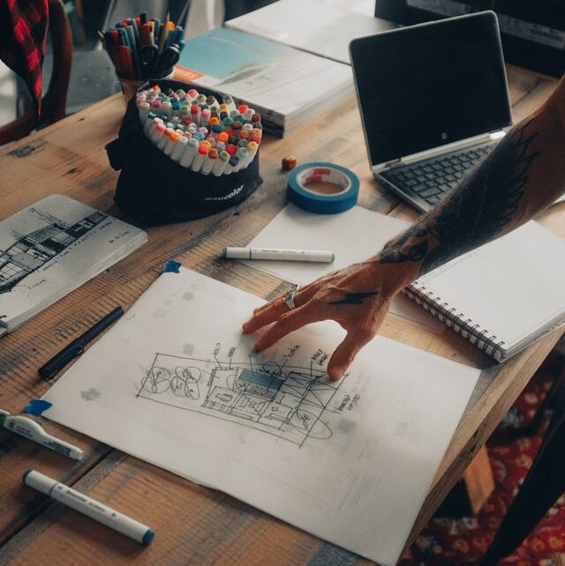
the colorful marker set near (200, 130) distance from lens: 1.23 m
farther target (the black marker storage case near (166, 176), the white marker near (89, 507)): the black marker storage case
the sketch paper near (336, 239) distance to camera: 1.27 m
